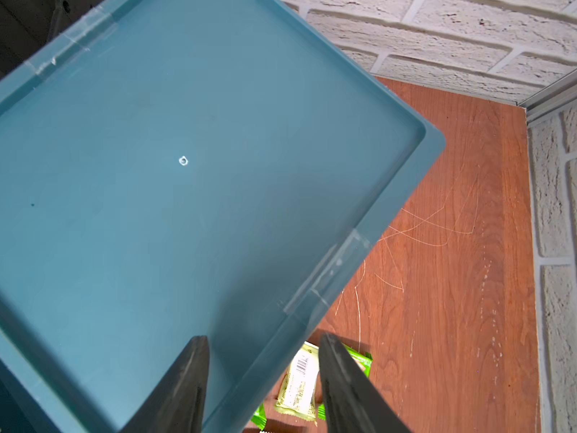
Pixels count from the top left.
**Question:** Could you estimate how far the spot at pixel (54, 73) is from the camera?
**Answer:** Around 11.7 cm.

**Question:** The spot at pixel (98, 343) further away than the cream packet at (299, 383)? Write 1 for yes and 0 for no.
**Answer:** 0

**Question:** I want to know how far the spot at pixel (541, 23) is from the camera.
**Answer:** Maybe 33.7 cm.

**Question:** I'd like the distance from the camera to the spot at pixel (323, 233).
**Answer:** I'd estimate 12.0 cm.

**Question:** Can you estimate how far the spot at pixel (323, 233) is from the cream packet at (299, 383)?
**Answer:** Roughly 23.7 cm.

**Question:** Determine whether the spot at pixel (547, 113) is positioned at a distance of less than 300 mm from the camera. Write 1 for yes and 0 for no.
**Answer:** 0

